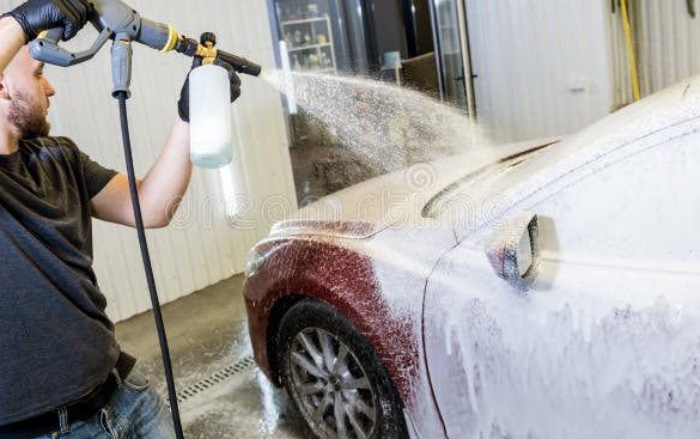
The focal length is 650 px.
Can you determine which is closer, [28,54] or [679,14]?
[28,54]

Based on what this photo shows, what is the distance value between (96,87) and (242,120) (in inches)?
48.9

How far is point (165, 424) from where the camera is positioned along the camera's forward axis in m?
1.80

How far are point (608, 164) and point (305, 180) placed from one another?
447 centimetres

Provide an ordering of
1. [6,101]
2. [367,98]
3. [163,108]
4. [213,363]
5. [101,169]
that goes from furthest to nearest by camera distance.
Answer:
[367,98] > [163,108] > [213,363] > [101,169] > [6,101]

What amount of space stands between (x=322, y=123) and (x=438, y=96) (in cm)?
193

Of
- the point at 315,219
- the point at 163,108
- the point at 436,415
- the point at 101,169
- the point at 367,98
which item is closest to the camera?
the point at 101,169

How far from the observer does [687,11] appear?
649 cm

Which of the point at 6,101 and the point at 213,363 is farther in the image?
the point at 213,363

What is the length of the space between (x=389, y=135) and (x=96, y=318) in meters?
4.13

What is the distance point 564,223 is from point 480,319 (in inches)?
15.5

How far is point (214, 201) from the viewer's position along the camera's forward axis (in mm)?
5549

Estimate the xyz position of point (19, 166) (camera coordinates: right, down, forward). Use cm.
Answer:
(-81, -13, 159)

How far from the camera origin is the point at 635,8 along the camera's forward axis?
22.3 ft

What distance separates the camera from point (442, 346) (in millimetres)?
2161

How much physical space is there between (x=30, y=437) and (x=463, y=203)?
4.98 ft

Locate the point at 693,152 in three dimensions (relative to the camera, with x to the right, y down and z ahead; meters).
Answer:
(0.88, -0.17, 1.68)

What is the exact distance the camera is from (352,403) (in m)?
2.68

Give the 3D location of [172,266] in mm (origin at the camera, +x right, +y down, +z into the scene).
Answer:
(-1411, 370, 5211)

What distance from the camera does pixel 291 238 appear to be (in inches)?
110

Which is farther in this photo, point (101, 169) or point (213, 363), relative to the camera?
point (213, 363)

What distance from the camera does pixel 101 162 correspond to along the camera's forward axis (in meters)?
4.75

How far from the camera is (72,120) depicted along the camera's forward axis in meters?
4.59
